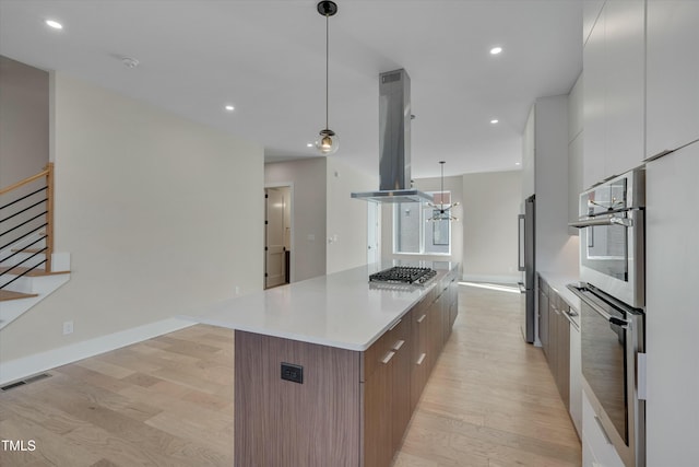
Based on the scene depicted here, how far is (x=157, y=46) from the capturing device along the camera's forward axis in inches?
101

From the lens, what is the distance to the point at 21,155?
3.63m

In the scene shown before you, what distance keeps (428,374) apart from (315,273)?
4092 mm

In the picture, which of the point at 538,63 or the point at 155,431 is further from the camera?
the point at 538,63

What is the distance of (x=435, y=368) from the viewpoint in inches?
119

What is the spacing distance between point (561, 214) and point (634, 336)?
2.96 m

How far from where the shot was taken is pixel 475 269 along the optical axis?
806cm

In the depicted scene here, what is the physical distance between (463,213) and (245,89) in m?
6.58

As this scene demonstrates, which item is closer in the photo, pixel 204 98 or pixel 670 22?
pixel 670 22

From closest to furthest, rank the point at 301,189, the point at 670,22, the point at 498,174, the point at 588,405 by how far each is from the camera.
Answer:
the point at 670,22, the point at 588,405, the point at 301,189, the point at 498,174

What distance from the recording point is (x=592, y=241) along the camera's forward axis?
4.47ft

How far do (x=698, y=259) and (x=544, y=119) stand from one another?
340 cm

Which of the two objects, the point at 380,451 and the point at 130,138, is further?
the point at 130,138

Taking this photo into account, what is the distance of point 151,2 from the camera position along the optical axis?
2.07 m

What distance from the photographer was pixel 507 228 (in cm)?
781

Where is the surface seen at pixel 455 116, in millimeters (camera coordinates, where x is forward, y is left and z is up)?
(4113, -1408, 1545)

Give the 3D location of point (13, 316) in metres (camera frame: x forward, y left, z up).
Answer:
(2.72, 2.93, -0.73)

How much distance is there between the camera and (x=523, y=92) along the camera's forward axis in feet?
11.0

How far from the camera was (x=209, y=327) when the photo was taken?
167 inches

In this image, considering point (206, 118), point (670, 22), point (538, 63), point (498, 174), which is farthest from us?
point (498, 174)

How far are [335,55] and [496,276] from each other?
6958 millimetres

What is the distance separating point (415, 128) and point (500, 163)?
3.27 meters

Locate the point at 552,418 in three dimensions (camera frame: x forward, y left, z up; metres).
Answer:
(2.20, -1.43, -1.31)
